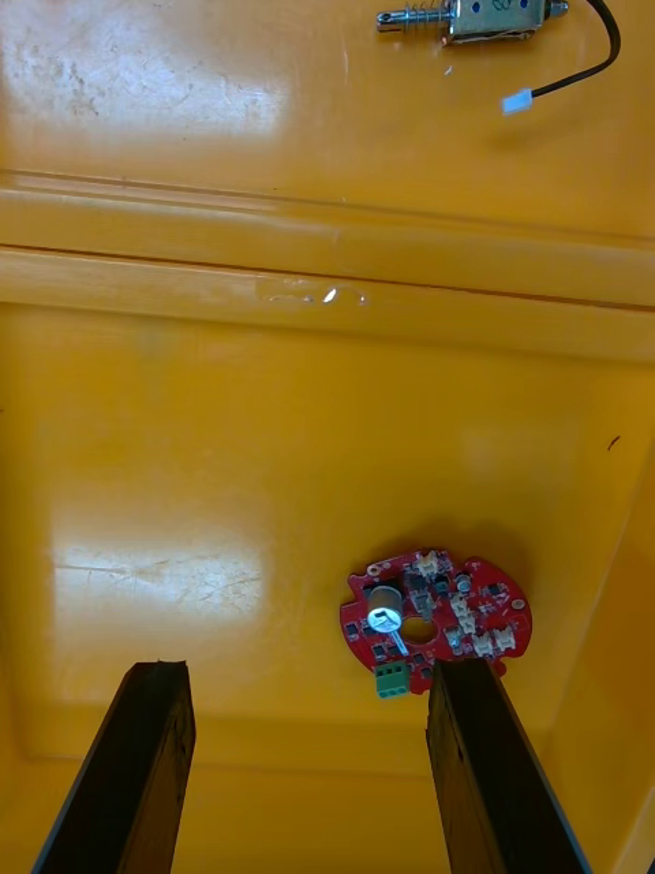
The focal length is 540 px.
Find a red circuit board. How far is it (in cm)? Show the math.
Position in the image: (501, 617)
Edge pixels: (345, 638), (526, 598)
Span in pixels = √((526 - 345)² + (638 - 598)²) = 185 px
Physical span ≈ 9.0 cm
Depth = focal length × physical span / span in pixels = 540 × 9.0 / 185 = 26.3 cm
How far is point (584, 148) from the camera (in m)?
0.20
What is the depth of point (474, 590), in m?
0.25
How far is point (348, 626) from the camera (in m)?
0.27
